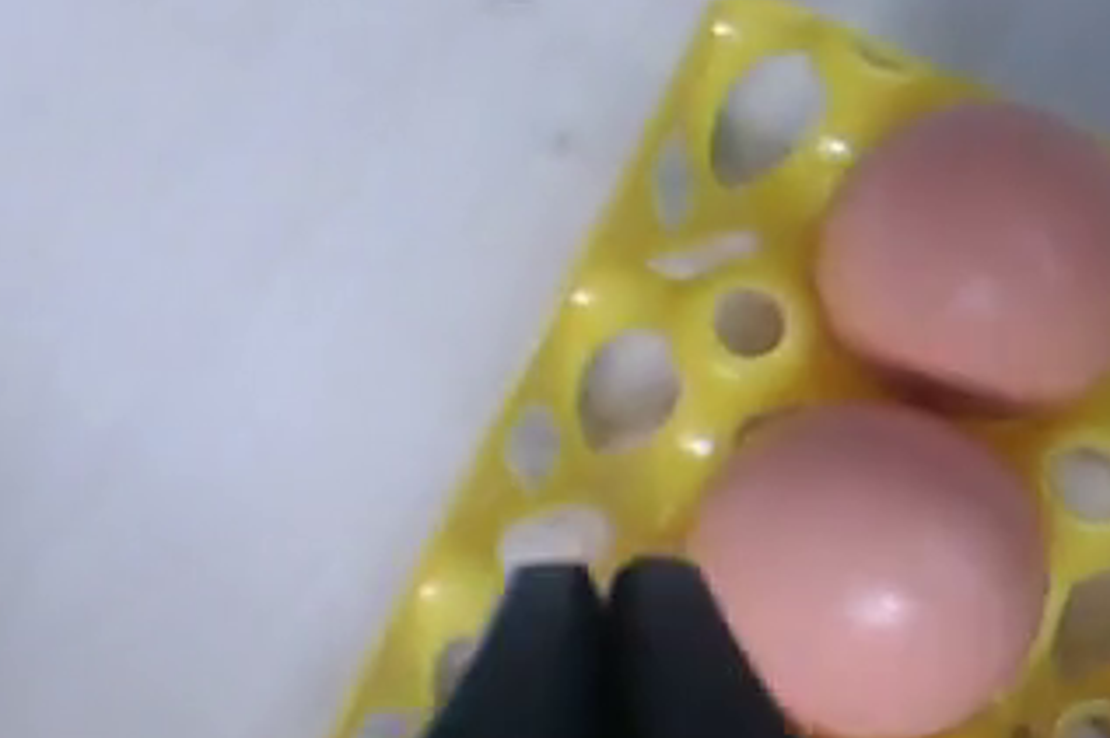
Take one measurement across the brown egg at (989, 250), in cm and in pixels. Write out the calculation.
True size ≈ 3.5 cm
Endpoints: (945, 383), (1035, 114)
Apparent size = √((1035 - 945)² + (383 - 114)²) = 284 px
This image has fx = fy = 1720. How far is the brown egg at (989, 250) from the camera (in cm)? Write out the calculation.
Distance from the camera = focal length × true size / apparent size = 1720 × 3.5 / 284 = 21.2 cm
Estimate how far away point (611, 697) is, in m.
0.099
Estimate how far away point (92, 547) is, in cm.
26.0
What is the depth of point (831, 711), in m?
0.201
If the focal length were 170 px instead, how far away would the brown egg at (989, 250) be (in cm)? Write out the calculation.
Distance from the camera = focal length × true size / apparent size = 170 × 3.5 / 284 = 2.1 cm
